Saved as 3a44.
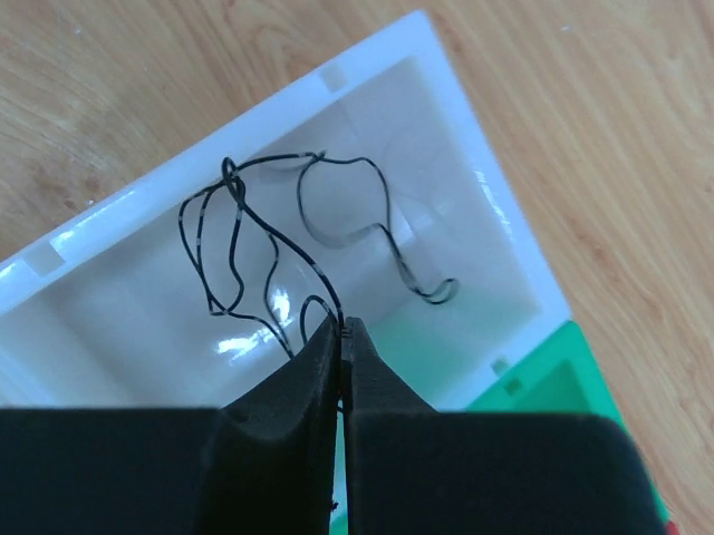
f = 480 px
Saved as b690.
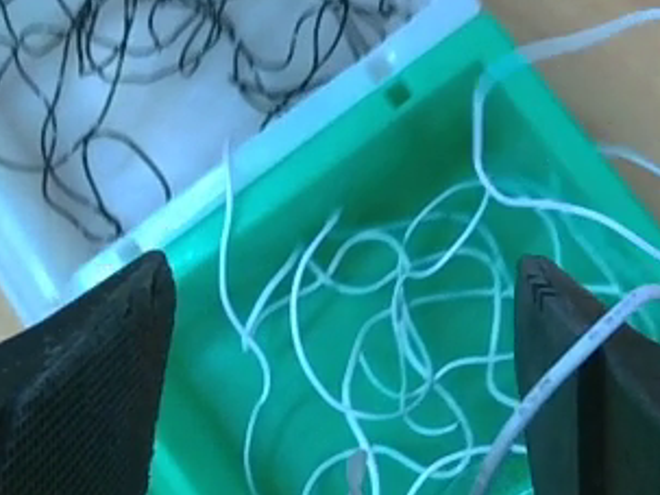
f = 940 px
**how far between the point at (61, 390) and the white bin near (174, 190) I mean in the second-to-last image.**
Straight line: 8.5 cm.

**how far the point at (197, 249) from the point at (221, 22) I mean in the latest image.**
I get 11.3 cm.

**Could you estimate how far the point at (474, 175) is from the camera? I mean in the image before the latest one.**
Somewhere near 15.6 cm.

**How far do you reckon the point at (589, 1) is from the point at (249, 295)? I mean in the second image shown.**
I get 16.4 cm.

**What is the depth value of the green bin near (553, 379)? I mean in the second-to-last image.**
Roughly 17.9 cm.

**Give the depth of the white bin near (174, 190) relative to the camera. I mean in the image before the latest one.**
That's 12.7 cm.

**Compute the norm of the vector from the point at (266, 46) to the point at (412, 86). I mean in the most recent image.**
Somewhere around 9.6 cm.

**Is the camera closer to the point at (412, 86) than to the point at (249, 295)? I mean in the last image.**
yep

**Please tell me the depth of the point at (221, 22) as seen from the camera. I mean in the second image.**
34.5 cm.

